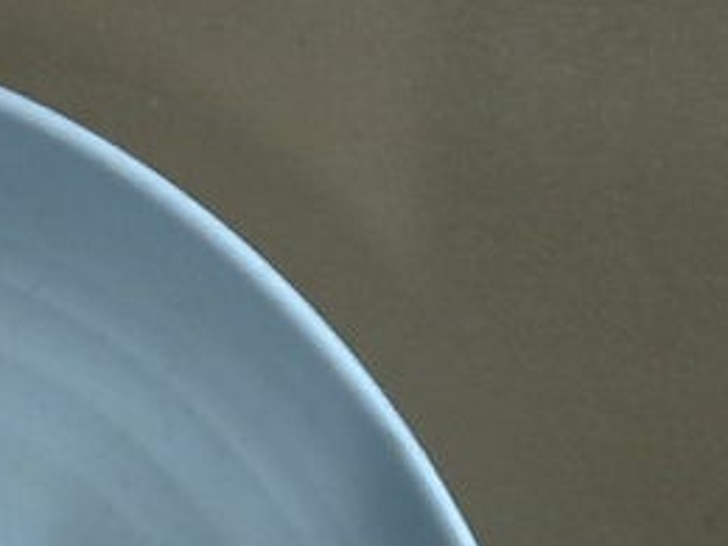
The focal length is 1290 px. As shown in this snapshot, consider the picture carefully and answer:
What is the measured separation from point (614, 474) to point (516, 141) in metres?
0.045

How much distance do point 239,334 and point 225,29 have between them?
1.77 inches

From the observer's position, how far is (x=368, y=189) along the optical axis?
17.2 centimetres

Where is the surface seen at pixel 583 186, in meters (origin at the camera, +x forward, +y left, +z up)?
(0.167, -0.028, 0.011)

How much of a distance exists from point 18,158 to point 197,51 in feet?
0.098

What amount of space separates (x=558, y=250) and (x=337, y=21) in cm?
4.2

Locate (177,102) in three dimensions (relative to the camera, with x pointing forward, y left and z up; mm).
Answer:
(178, 25, 23)

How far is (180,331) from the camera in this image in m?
0.161

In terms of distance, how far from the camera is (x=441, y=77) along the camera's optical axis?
17.2 centimetres

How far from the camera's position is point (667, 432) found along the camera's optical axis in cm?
16.1

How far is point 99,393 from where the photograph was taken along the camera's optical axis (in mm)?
167

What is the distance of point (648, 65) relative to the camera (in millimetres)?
167

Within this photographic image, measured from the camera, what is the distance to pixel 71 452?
0.168m

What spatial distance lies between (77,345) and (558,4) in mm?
76

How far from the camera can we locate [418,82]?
0.172 meters

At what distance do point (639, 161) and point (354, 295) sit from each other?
40 millimetres

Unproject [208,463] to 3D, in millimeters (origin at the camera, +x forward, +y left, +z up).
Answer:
(162, 20, -24)

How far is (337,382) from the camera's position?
5.92 inches
